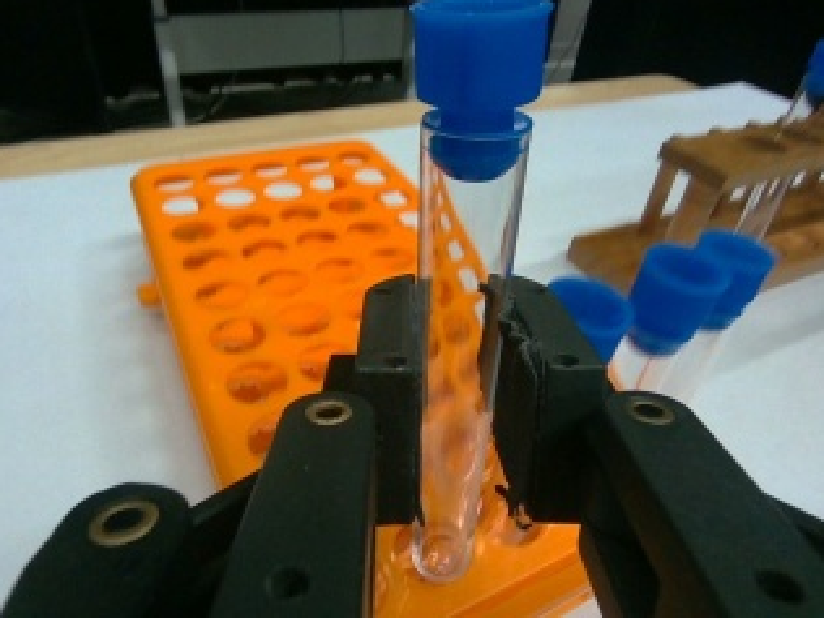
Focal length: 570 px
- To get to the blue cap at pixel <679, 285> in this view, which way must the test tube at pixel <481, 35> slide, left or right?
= right
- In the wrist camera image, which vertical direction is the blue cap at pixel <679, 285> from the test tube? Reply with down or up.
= down
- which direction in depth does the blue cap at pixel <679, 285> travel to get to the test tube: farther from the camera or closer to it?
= closer
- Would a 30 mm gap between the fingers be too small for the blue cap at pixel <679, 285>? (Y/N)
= N.
